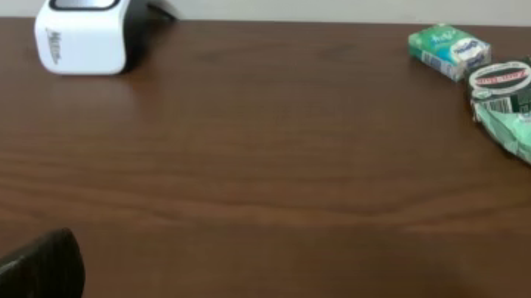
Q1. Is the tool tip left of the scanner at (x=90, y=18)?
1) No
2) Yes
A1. 1)

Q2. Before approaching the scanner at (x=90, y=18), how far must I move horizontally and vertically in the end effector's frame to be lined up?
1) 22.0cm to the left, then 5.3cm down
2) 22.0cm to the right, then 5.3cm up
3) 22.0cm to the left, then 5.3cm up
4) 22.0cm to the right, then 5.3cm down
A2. 1)

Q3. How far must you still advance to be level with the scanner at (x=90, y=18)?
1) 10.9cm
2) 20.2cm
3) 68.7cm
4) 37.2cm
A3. 4)

